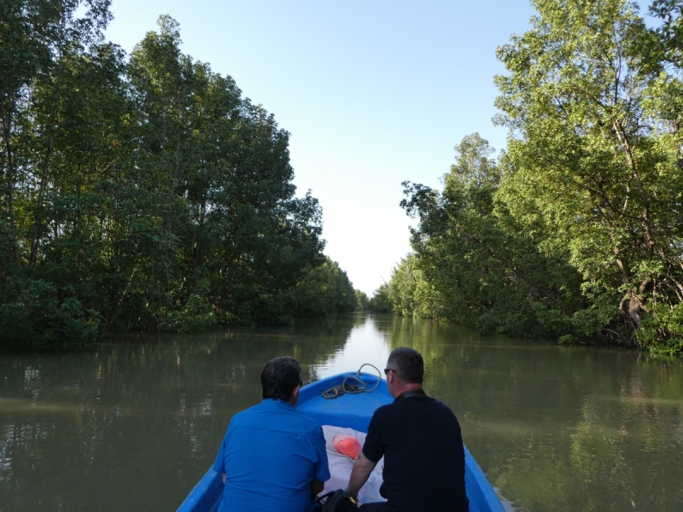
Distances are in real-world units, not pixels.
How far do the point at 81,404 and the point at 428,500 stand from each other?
22.1 ft

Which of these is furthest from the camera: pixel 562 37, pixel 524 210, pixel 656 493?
pixel 524 210

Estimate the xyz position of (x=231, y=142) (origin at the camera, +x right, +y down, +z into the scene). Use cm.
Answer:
(-559, -581, 2455)

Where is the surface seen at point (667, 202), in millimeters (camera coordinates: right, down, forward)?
(10312, -1689, 15250)

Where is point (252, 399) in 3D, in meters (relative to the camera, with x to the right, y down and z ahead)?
(-1.46, 2.35, 7.88)

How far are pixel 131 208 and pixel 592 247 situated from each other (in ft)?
49.8

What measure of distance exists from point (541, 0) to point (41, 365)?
1884cm

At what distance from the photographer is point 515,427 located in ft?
21.7

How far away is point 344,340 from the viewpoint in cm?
2019

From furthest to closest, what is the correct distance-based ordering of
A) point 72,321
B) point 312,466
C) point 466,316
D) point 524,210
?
point 466,316 → point 524,210 → point 72,321 → point 312,466

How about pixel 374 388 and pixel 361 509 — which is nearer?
pixel 361 509

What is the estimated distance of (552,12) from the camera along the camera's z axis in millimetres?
16391

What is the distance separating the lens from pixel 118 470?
15.1ft

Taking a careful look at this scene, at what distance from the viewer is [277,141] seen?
27.8 metres

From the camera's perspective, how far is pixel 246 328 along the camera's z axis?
967 inches

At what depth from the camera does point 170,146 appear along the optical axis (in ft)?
66.6

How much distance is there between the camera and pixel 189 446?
17.6 ft

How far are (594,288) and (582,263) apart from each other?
2411 millimetres

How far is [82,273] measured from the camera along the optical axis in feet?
47.5

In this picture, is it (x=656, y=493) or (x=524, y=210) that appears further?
(x=524, y=210)

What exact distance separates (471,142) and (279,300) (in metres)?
19.8

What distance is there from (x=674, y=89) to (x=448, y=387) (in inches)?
323

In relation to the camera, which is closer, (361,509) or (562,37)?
(361,509)
